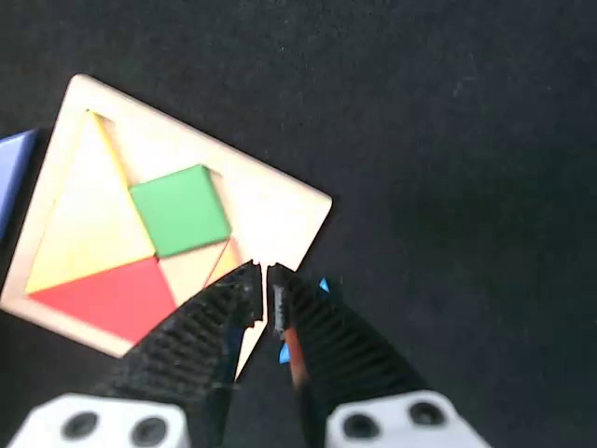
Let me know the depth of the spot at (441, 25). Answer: about 17.9 cm
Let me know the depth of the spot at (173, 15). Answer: about 17.8 cm
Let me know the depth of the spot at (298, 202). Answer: about 20.1 cm
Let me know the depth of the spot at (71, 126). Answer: about 18.5 cm
